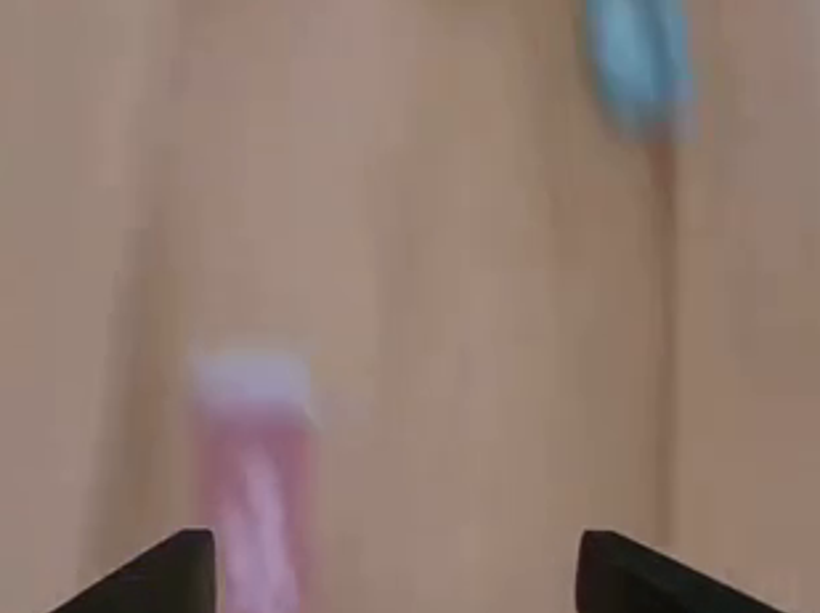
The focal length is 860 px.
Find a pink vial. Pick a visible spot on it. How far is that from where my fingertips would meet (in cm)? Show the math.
Where the fingertips would meet: at (409, 559), depth ≈ 10.9 cm
Pink vial: at (256, 505), depth ≈ 19.9 cm
Ahead = object depth − fingertip depth = 19.9 − 10.9 = 9.0 cm
Right of the fingertips ≈ -2.7 cm
Down from the fingertips ≈ 0.3 cm
Total distance = √(ahead² + right² + down²) = √(9.0² + (-2.7)² + 0.3²) = 9.4 cm
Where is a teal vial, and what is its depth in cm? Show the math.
Pixel: (632, 30)
Opposite edges: (583, 37), (686, 24)
Apparent span = √((686 − 583)² + (37 − 24)²) = 104 px
Actual span ≈ 2.5 cm
Distance from the camera = focal length × actual span / apparent span = 860 × 2.5 / 104 = 20.7 cm
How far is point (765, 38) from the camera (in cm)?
23.8
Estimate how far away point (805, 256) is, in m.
0.226
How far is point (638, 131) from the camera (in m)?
0.230
